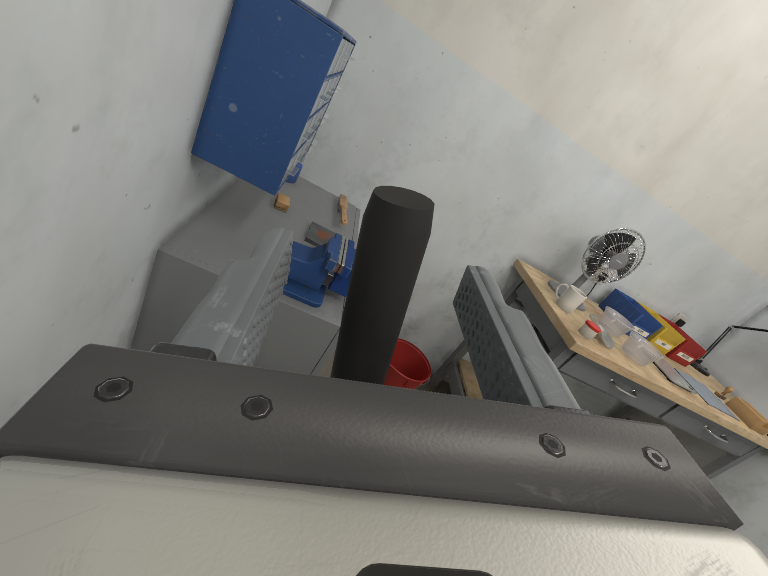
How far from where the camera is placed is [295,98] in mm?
614

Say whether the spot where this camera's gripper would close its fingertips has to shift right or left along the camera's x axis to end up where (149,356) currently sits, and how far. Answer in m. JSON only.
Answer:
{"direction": "left", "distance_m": 0.036}

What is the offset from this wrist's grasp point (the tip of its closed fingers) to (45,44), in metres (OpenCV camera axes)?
(-0.253, -0.176, 0.125)

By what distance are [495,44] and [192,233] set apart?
4.215ft

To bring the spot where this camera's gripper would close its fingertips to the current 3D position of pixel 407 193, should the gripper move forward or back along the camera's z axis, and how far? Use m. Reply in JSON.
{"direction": "back", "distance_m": 0.045}

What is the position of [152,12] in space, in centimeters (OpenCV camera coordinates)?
(-24.0, -28.6, 38.0)

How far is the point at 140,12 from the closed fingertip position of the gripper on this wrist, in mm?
414

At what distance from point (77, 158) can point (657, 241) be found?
2.211 metres

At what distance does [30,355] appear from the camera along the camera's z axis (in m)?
0.457

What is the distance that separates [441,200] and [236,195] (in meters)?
0.946

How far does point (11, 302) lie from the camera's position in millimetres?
376

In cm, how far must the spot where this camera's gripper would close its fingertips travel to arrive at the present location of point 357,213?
134.3

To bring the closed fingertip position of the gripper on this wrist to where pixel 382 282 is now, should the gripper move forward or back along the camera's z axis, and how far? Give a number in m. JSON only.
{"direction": "back", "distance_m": 0.045}

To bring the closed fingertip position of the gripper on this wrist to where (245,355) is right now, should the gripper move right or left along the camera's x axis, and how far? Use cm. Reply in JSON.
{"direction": "left", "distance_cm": 3.2}

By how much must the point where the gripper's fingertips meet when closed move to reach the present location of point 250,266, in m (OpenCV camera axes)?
(-0.038, 0.001, -0.040)

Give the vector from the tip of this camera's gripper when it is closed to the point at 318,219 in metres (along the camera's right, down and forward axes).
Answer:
(-0.215, -0.220, 1.067)

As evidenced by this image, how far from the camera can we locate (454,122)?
151.4cm

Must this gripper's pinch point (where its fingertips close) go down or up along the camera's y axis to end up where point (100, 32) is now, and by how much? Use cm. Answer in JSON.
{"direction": "up", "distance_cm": 21.8}

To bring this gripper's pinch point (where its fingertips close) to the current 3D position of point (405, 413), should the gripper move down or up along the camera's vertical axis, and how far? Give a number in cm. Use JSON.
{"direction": "down", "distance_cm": 3.0}

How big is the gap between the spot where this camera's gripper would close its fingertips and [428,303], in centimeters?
185.8
